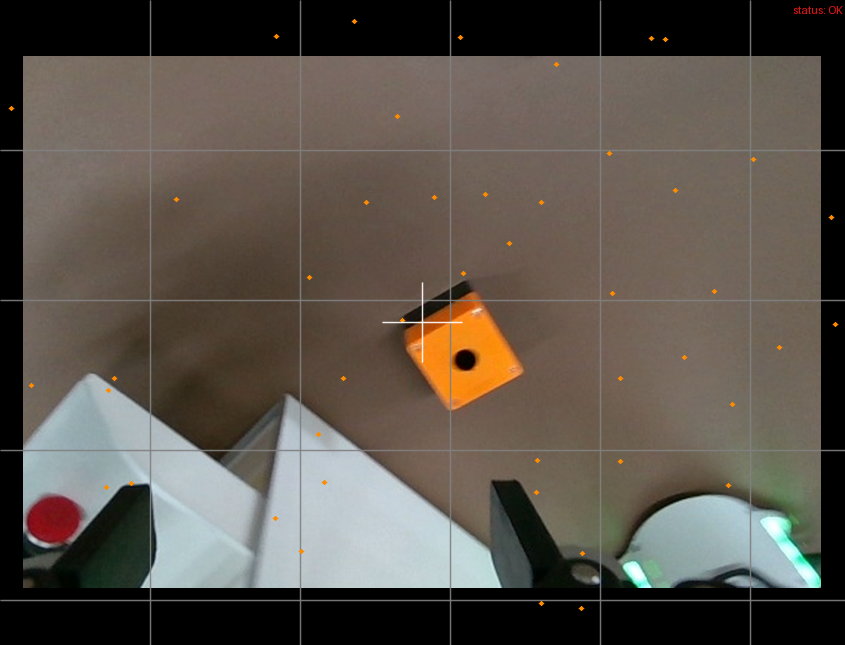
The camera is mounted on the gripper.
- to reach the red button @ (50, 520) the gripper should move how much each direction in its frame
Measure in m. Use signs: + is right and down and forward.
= -0.22, +0.15, +0.25
